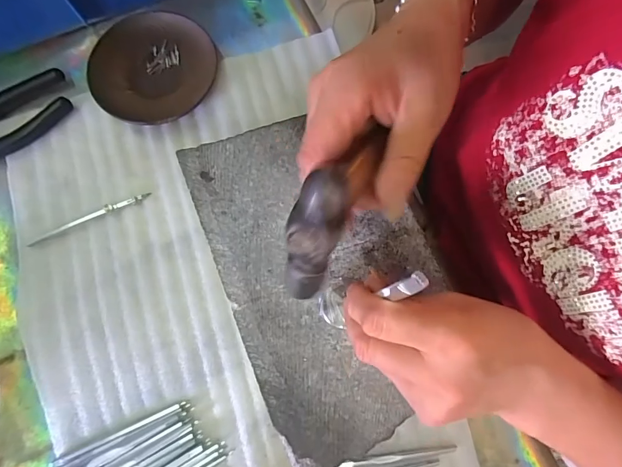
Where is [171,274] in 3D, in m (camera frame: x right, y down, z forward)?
(-0.120, 0.035, 0.331)

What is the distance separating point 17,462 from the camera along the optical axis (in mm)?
303

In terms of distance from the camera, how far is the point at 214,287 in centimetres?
32.7

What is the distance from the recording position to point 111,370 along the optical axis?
313 millimetres

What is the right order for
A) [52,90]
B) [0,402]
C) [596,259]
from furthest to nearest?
[52,90] > [0,402] > [596,259]

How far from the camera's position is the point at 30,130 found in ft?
1.15

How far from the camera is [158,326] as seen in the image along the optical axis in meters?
0.32

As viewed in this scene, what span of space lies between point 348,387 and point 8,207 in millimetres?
331

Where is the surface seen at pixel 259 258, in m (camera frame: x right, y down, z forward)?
(-0.037, 0.018, 0.279)

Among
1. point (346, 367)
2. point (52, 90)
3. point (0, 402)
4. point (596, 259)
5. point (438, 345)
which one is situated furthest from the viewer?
point (52, 90)

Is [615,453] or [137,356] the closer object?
[615,453]

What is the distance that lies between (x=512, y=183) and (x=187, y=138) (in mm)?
275

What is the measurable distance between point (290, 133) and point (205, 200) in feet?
0.28

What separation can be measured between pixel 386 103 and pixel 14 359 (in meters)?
0.35

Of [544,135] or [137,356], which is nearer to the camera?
[544,135]

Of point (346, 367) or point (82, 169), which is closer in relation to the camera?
point (346, 367)

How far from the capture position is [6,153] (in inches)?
13.83

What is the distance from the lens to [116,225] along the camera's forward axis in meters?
0.34

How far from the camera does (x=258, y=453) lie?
301 millimetres

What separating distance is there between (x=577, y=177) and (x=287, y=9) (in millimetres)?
323

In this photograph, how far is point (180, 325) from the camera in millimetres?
321

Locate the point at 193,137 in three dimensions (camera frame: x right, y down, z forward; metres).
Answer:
(-0.110, -0.090, 0.359)

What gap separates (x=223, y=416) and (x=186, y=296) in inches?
4.02
